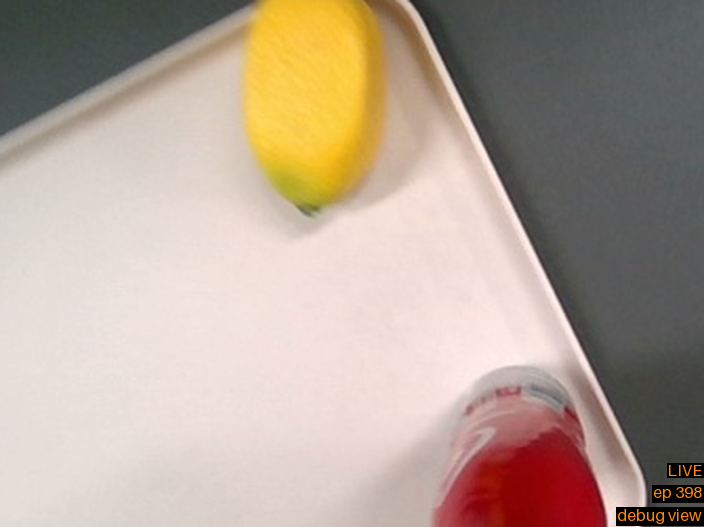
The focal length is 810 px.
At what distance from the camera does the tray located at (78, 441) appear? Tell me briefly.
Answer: 14.4 inches from the camera.
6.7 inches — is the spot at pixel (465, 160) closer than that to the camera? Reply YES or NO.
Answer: NO
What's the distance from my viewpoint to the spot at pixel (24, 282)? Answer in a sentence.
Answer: Its depth is about 14.4 inches.
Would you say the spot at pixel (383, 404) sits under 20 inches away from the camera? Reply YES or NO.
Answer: YES
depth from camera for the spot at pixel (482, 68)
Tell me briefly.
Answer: Maybe 13.0 inches.
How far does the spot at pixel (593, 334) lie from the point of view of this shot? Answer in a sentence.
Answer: That's 13.0 inches.
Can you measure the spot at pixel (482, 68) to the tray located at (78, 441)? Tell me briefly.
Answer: Close to 9.2 inches.
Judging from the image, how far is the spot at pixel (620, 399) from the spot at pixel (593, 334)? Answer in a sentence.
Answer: My estimate is 1.2 inches.
